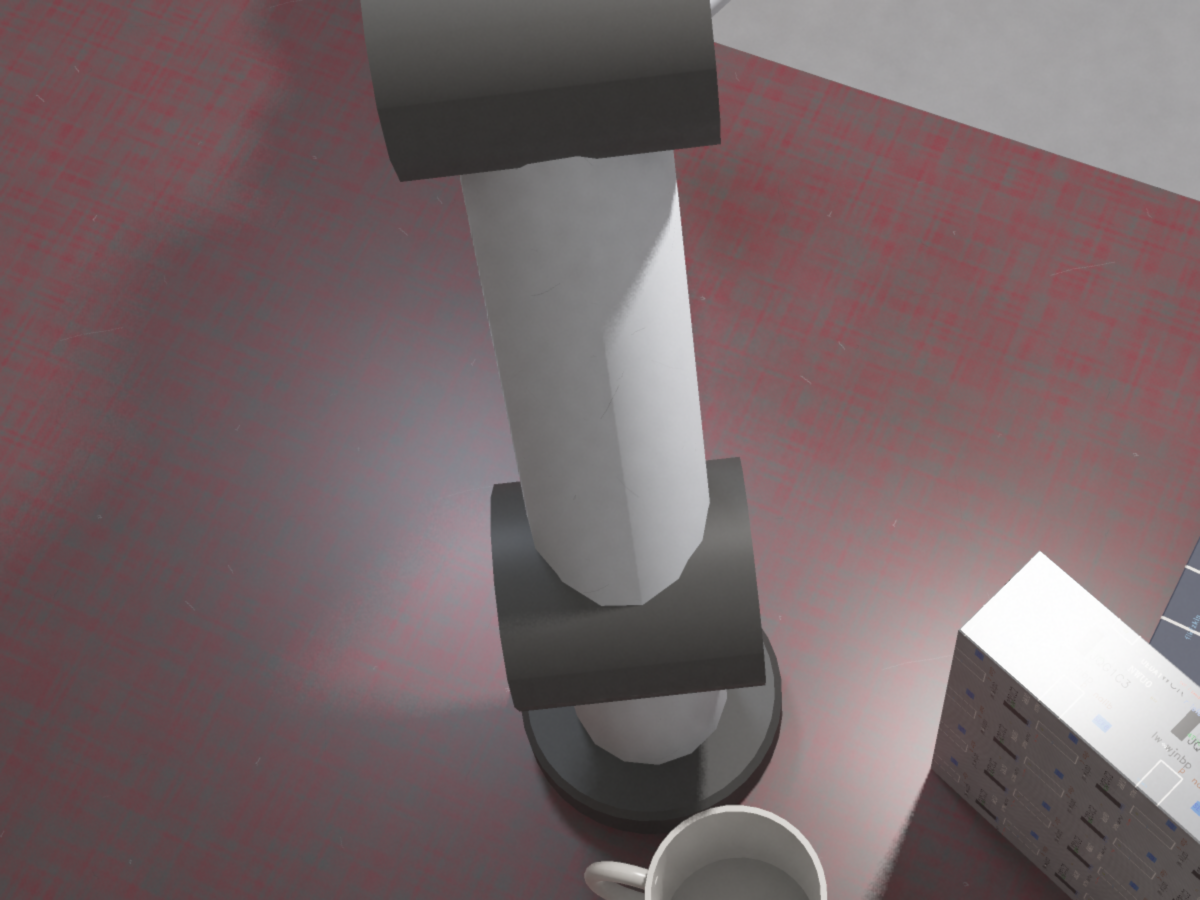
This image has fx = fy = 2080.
- I want to know how far the mug at pixel <720, 862> is from the point at <733, 775>.
- 51mm
- Distance of the point at <490, 640> from the lens?
- 1197mm
- The point at <397, 816> is how far from the point at <619, 709>?
- 184mm
- The point at <397, 816>: more than 2000mm from the lens or not?
- no
- Determine whether the point at <619, 709> is positioned farther from the camera than the point at <981, 449>.
- no
